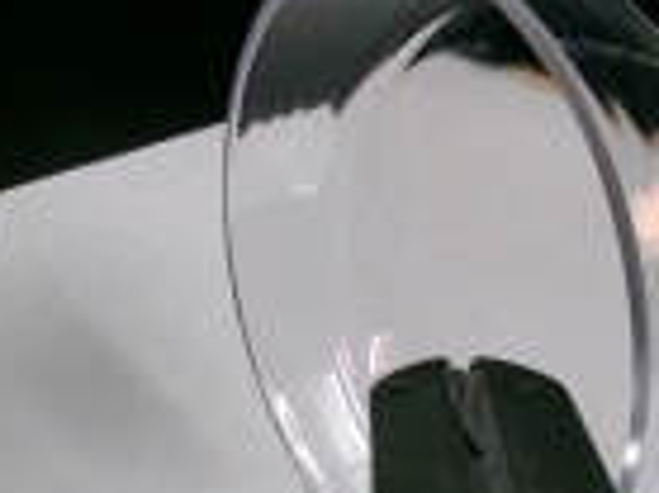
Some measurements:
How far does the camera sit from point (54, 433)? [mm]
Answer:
~345 millimetres
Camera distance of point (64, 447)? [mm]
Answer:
~337 millimetres
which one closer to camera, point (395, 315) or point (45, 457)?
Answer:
point (395, 315)
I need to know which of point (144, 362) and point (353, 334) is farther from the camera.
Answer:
point (144, 362)
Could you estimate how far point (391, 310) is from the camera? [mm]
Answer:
~191 millimetres
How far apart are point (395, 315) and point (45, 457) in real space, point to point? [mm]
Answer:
~186 millimetres
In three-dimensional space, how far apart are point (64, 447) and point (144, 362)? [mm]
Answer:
~49 millimetres
